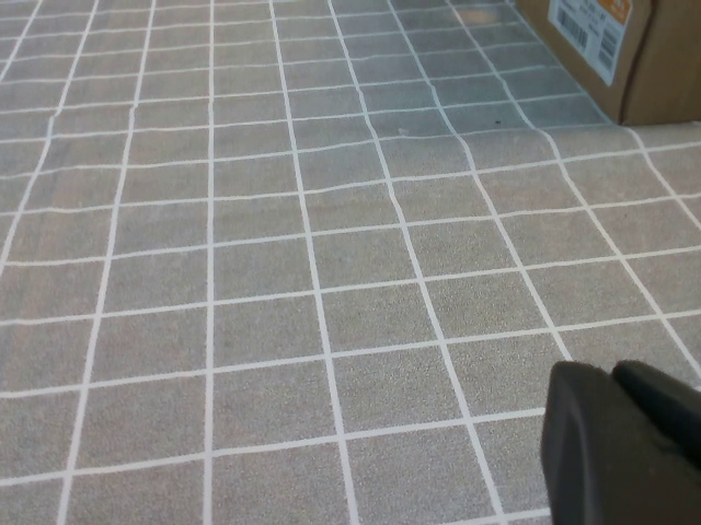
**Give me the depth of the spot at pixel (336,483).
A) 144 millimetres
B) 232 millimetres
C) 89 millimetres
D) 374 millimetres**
B

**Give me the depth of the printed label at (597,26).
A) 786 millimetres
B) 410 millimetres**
B

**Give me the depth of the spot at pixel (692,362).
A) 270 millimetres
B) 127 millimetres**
A

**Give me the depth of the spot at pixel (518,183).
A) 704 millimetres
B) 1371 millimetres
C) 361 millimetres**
C

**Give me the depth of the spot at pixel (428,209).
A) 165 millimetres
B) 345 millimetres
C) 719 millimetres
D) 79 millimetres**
B

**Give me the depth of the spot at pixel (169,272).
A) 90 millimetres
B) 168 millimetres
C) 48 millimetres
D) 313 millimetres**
D

